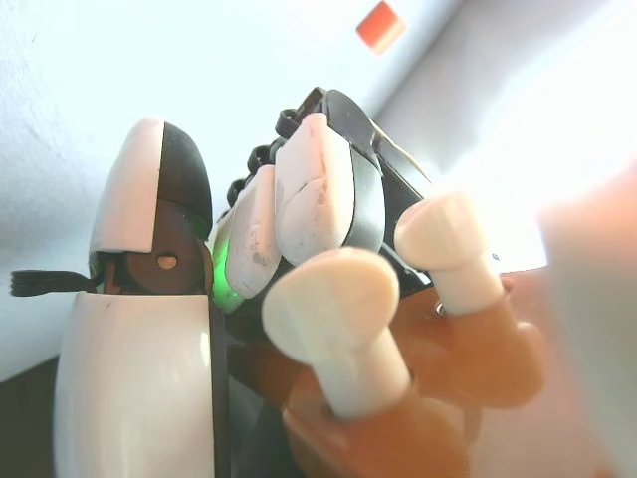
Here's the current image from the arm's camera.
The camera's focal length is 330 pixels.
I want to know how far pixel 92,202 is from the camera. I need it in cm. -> around 24.8 centimeters
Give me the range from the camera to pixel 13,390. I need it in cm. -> around 45.5 centimeters
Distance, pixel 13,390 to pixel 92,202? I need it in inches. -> around 16.6 inches
